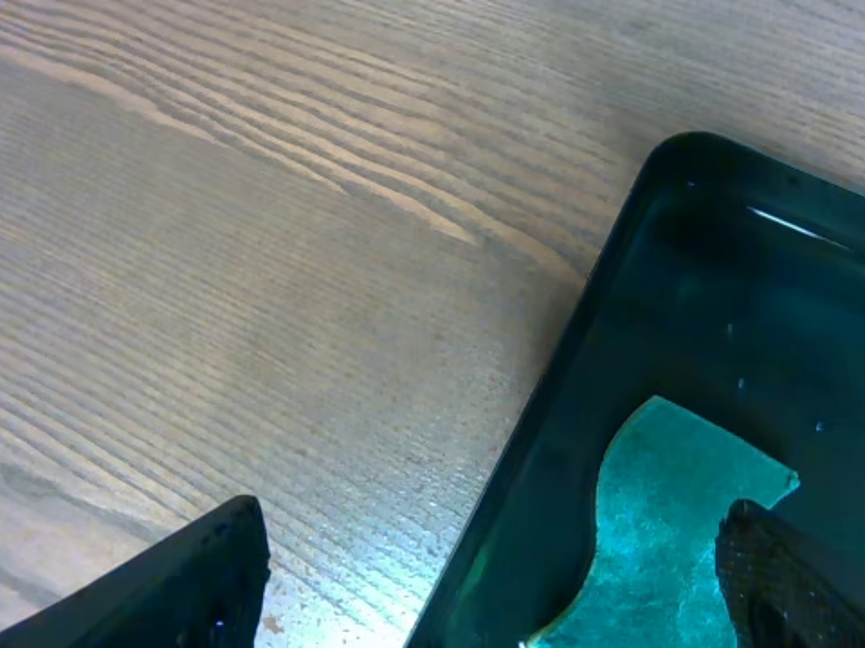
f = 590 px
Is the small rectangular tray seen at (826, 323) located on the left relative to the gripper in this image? no
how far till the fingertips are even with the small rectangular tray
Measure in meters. around 0.174 metres
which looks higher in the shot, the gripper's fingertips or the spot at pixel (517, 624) the gripper's fingertips
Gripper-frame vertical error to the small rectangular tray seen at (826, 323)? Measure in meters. down 0.046 metres
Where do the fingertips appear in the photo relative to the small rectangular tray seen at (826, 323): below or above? below
